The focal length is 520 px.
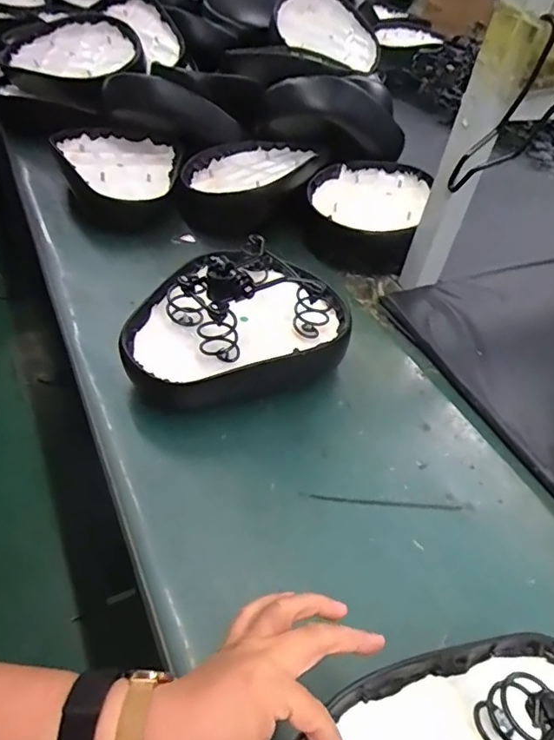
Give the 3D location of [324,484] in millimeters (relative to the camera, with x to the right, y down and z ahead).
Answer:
(50, 120, 547)

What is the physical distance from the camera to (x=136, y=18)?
3.561 feet

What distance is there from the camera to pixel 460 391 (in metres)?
0.656

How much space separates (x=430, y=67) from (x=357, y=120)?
0.632 meters

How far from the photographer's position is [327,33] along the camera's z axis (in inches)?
48.66

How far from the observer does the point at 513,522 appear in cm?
54.0

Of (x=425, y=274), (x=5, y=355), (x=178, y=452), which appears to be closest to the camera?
(x=178, y=452)

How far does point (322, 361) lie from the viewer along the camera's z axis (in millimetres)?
645

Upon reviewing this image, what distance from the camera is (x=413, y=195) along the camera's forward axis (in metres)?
0.863

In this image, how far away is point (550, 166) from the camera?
50.03 inches

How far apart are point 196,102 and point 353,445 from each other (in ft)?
2.291

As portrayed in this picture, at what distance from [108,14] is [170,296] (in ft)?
2.851

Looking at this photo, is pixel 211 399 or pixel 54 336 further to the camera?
pixel 54 336

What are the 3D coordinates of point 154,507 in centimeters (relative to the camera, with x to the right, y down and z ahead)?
(-11.9, 13.5, 51.0)

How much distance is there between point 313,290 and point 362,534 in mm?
268

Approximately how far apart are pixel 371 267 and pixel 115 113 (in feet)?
1.704

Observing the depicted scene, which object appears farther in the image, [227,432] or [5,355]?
[5,355]

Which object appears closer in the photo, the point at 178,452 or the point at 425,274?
the point at 178,452

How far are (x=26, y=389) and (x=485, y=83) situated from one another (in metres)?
1.387

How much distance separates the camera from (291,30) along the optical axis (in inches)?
47.31

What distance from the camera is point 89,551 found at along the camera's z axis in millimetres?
1342

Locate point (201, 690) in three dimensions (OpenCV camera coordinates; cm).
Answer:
(-4.5, 19.0, 30.9)

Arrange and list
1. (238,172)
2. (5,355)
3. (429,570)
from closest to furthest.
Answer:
(429,570), (238,172), (5,355)
